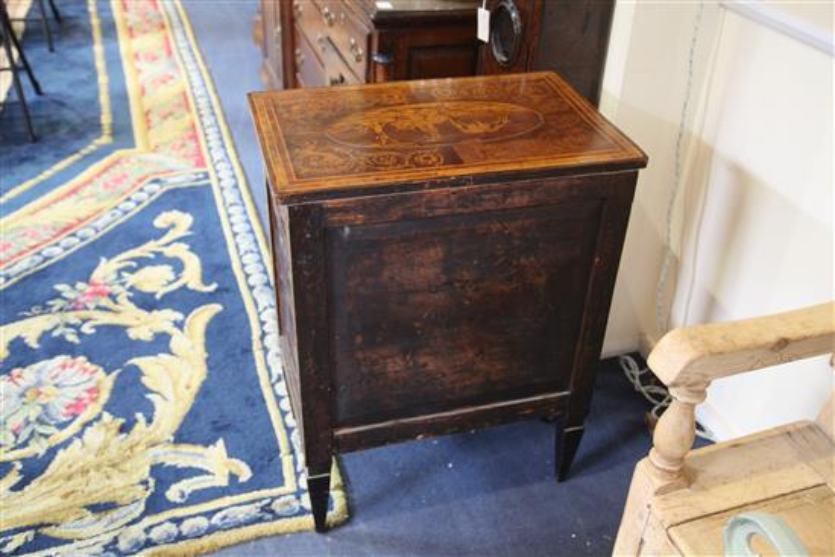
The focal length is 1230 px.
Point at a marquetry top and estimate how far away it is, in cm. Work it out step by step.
Pixel: (431, 134)
Edges: (261, 140), (626, 137)
Size in the image = sqrt((626 - 261)^2 + (140 - 137)^2) = 365 px
Actual size ≈ 59.1 cm
Distance from the camera = focal length * actual size / size in the image = 1230 * 59.1 / 365 = 199.2 cm
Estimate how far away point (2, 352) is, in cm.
262.9
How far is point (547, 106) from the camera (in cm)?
212.4
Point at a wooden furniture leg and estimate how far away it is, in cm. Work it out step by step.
Pixel: (567, 448)
Edges: (559, 480), (571, 427)
Size in the image = sqrt((571 - 559)^2 + (480 - 427)^2) = 54 px
Actual size ≈ 10.2 cm
Distance from the camera = focal length * actual size / size in the image = 1230 * 10.2 / 54 = 232.3 cm
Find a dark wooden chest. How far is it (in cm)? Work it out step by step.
Pixel: (442, 255)
Edges: (319, 524), (533, 73)
Size in the image = sqrt((533 - 319)^2 + (524 - 73)^2) = 499 px
Actual size ≈ 81.9 cm
Distance from the camera = focal length * actual size / size in the image = 1230 * 81.9 / 499 = 201.9 cm
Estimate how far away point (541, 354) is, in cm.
215.9
